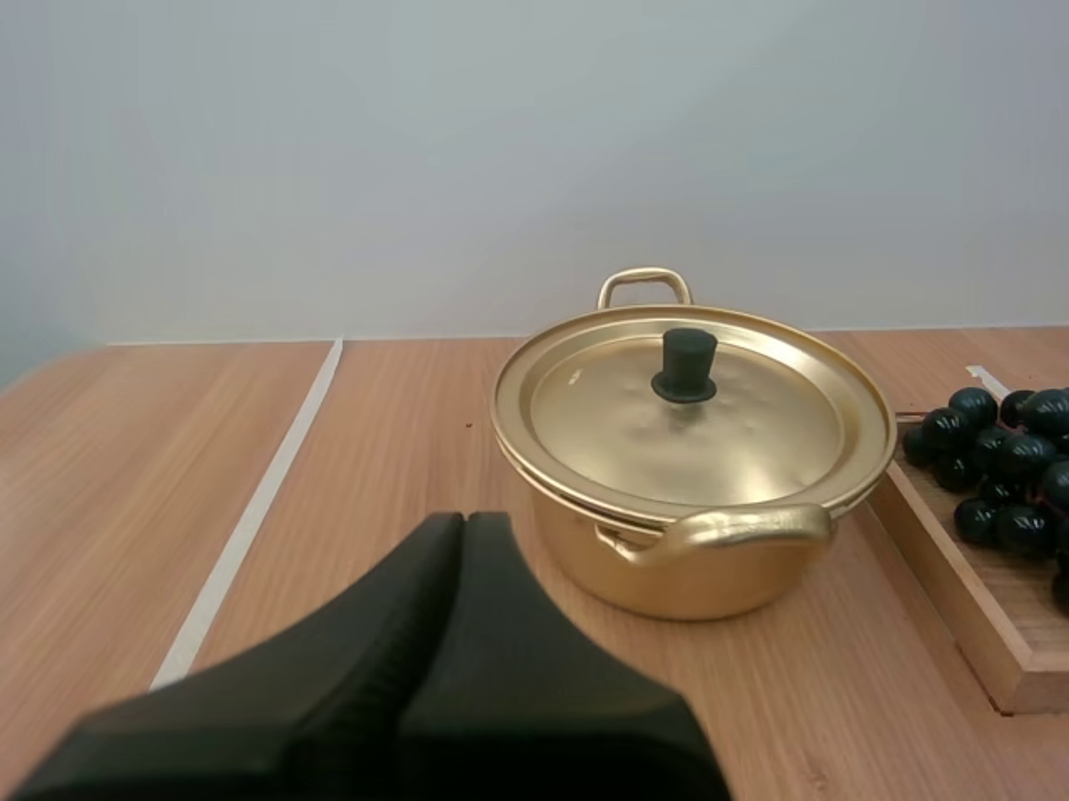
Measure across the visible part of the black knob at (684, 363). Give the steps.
True size ≈ 3.2 cm
Edge pixels: (683, 403), (686, 328)
Apparent size = √((686 − 683)² + (403 − 328)²) = 75 px
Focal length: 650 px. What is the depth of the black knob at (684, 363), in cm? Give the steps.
Depth = focal length × true size / apparent size = 650 × 3.2 / 75 = 27.7 cm
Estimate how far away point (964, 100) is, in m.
0.41
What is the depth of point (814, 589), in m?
0.29
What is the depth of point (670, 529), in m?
0.21
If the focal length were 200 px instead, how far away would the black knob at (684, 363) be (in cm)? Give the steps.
Depth = focal length × true size / apparent size = 200 × 3.2 / 75 = 8.5 cm
